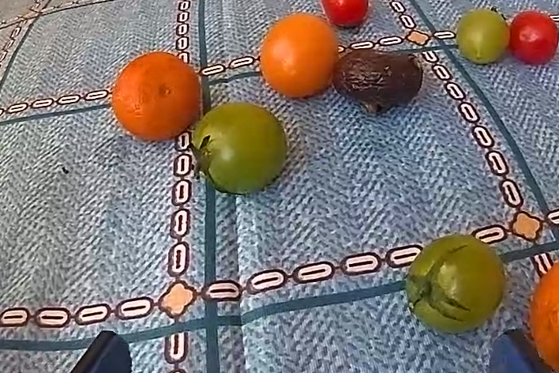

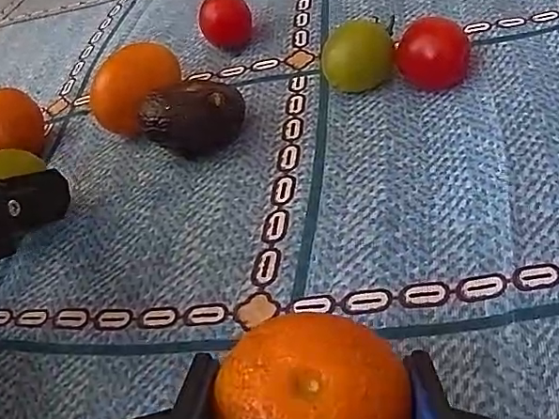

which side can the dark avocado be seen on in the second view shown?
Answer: left
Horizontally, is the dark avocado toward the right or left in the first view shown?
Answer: right
